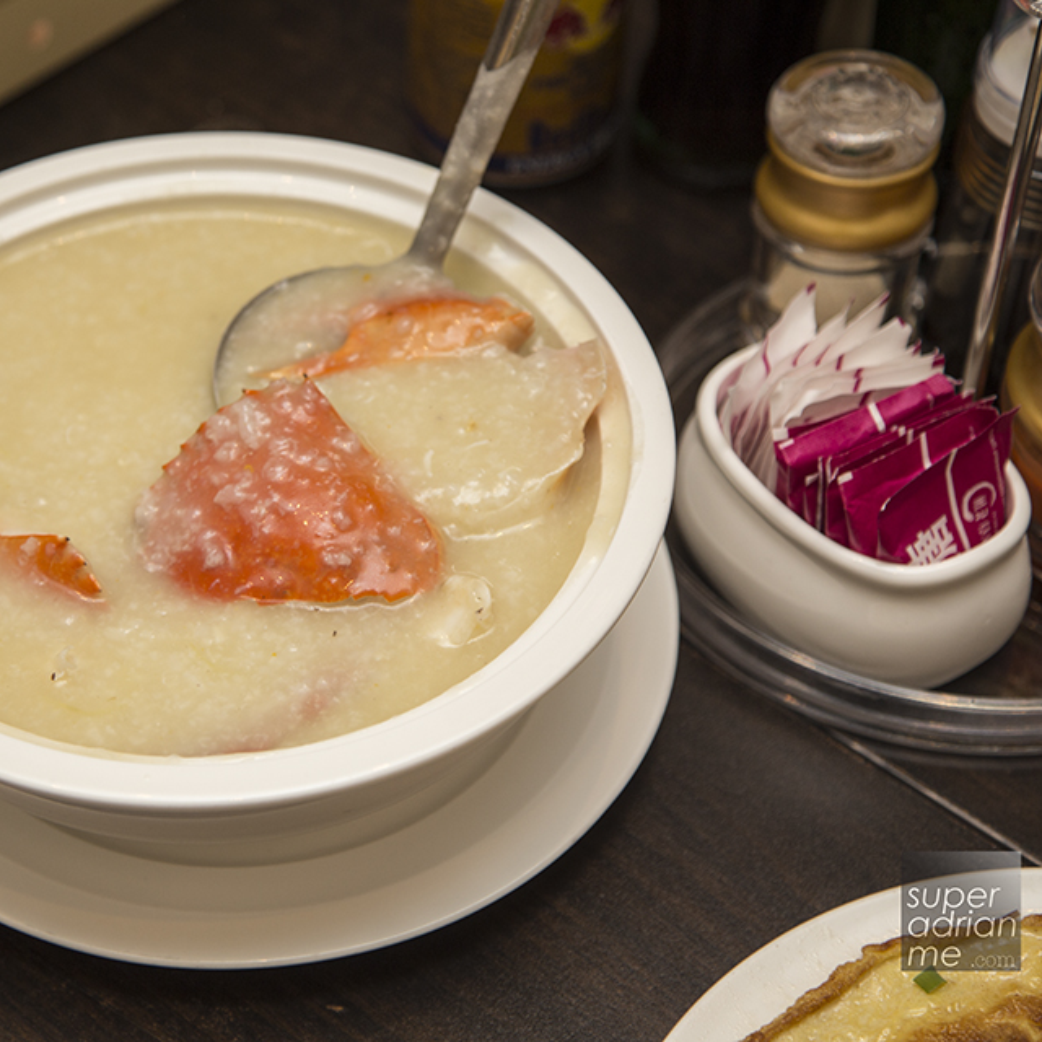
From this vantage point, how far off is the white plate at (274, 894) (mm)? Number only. 518
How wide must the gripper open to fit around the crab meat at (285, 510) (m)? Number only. 0.071
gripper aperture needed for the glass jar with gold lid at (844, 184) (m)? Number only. 0.051
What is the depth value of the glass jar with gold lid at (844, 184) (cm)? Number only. 59.8
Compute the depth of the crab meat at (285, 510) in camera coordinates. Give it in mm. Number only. 519
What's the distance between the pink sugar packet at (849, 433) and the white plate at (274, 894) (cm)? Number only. 19.1
